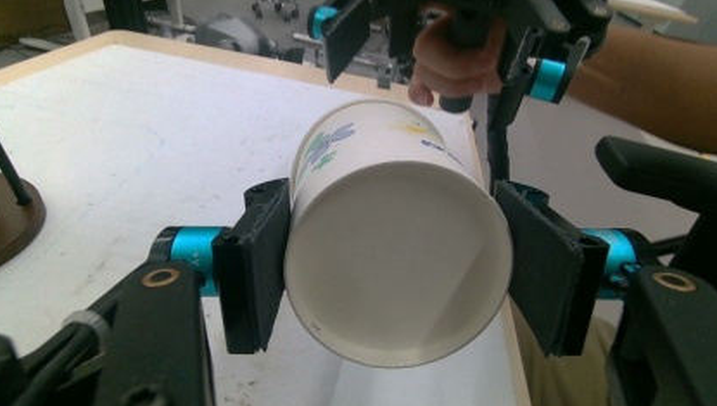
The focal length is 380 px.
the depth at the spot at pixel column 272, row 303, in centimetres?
roughly 8.6 cm

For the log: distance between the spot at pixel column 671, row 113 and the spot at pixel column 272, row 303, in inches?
roughly 13.7 in

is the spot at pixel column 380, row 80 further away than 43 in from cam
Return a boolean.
false

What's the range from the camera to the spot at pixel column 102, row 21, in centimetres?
roughly 201.1 cm

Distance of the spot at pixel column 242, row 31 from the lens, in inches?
roughly 71.3 in

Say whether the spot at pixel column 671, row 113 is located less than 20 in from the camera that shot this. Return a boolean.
true

